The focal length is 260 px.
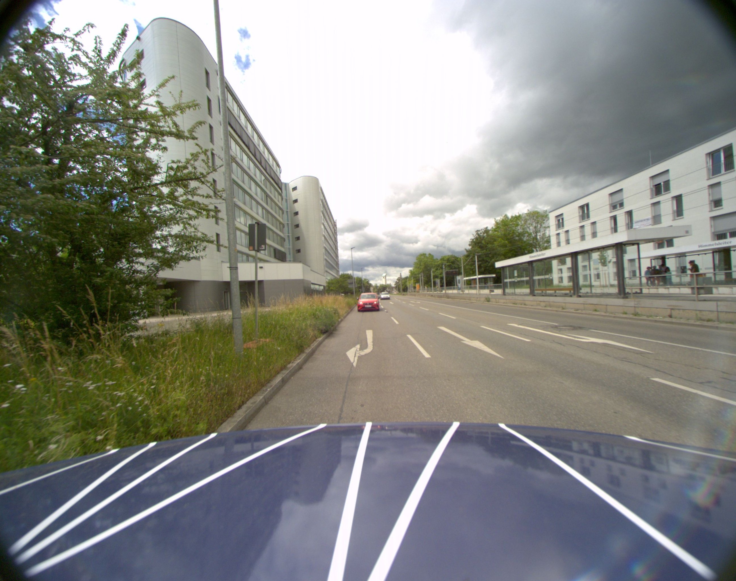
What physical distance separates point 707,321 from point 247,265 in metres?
36.4

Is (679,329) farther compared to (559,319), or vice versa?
(559,319)

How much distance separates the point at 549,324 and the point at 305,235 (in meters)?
62.7

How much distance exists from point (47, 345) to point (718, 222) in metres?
43.3

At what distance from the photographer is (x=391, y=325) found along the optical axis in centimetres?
1133

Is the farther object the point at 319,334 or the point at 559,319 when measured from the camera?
the point at 559,319

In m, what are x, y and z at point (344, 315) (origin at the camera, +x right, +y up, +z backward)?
(-1.54, -1.34, -15.67)

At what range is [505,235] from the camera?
62.6 metres

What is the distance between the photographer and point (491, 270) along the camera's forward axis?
55728mm

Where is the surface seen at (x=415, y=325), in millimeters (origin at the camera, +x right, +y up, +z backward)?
(1965, -1352, -10977)

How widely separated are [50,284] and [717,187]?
43878 millimetres

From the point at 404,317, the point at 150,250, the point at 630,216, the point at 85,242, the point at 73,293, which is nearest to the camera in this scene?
the point at 73,293

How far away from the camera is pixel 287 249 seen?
6856 centimetres

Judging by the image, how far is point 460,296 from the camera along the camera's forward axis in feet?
98.5

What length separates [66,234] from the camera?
13.0 feet

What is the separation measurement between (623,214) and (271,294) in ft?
152

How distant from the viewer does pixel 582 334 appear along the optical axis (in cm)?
775

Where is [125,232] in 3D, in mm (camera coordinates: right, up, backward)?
(-4620, 1155, -4900)

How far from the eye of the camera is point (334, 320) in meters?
10.9

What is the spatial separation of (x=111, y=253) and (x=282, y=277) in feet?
102

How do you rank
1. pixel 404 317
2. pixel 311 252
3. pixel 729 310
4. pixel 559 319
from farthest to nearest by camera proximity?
pixel 311 252, pixel 404 317, pixel 559 319, pixel 729 310

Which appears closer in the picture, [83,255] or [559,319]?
[83,255]

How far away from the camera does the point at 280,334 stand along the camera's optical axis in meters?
7.19
